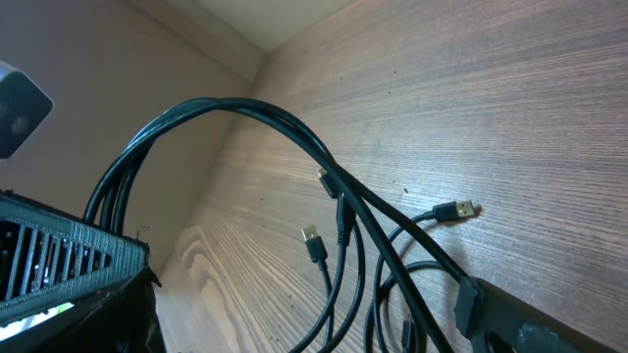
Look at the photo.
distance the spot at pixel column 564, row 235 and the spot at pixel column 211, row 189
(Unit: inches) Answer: Around 30.8 inches.
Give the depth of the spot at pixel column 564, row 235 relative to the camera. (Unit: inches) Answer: Around 8.2 inches.
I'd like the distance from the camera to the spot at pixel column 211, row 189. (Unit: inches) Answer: Around 33.7 inches.
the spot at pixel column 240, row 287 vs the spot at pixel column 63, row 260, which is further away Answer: The spot at pixel column 240, row 287.
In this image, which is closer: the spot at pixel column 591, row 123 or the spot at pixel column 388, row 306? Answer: The spot at pixel column 591, row 123.
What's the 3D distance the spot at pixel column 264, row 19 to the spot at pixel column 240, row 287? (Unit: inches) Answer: Around 26.3 inches.
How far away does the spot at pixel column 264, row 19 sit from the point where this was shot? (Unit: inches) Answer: Around 32.5 inches.
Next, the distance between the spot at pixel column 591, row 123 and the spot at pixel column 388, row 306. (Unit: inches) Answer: Around 8.4 inches.
